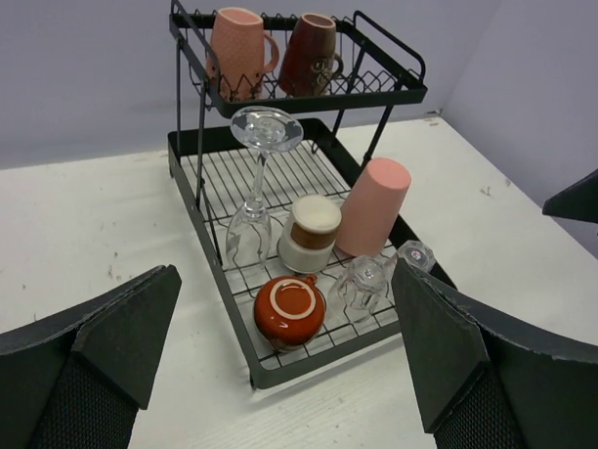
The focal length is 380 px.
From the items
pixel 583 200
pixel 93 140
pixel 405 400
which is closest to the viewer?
pixel 583 200

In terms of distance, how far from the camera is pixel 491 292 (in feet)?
1.96

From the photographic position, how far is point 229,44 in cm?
40.2

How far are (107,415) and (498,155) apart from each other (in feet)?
3.22

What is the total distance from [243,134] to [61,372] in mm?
277

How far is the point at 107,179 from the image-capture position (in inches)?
23.45

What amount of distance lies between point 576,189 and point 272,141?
25.9 cm

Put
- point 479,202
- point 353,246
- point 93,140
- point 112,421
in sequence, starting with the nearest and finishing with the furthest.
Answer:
point 112,421 < point 353,246 < point 93,140 < point 479,202

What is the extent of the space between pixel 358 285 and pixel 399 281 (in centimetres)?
30.3

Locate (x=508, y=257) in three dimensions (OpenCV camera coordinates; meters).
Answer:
(0.368, 0.058, 0.661)

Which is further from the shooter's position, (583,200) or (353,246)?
(353,246)

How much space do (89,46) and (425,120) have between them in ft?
2.38

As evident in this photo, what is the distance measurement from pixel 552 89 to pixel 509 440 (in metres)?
0.90

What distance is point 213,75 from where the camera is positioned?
42.9 centimetres

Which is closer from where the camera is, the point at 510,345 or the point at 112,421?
the point at 510,345

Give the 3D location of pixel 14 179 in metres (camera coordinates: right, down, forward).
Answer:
(-0.419, -0.066, 0.558)

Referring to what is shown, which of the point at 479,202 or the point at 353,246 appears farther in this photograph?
the point at 479,202

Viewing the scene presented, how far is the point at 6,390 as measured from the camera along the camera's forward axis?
65 millimetres

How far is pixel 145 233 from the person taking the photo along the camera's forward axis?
1.776 feet

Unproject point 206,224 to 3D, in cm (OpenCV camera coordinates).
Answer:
(-13.8, 0.0, 56.9)

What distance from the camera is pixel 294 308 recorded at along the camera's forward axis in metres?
0.41

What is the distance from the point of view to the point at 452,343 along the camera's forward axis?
9.5 centimetres

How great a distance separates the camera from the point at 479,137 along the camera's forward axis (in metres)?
0.94
